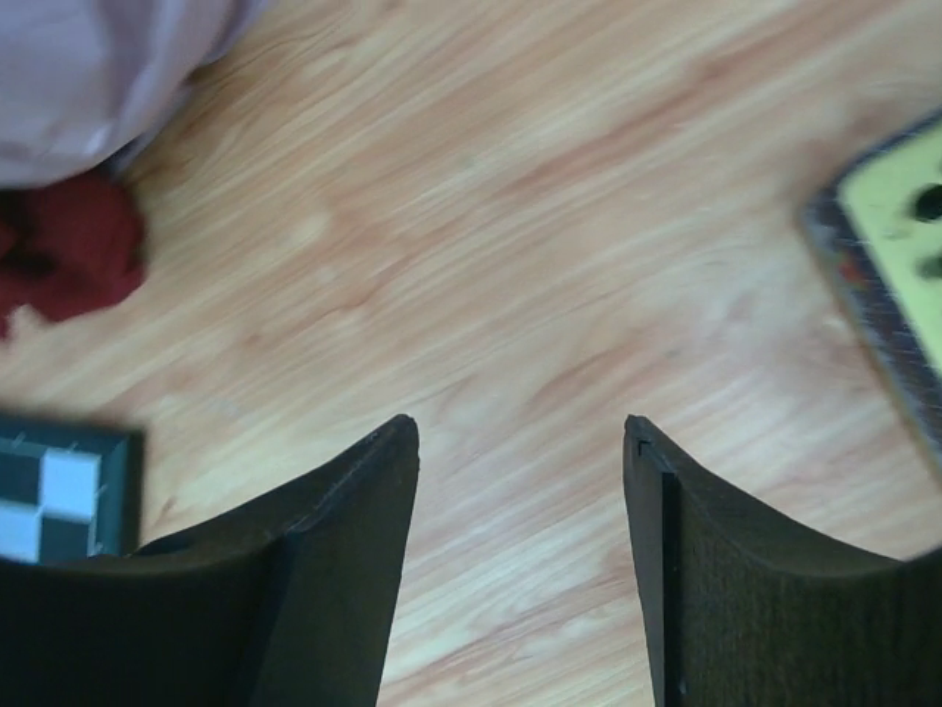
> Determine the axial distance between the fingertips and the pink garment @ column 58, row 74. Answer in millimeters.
166mm
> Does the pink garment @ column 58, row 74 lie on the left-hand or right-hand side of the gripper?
Left
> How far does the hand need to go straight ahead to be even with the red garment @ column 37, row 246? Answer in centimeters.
14.1cm
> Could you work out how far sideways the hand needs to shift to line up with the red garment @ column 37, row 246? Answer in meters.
Left: 0.229m
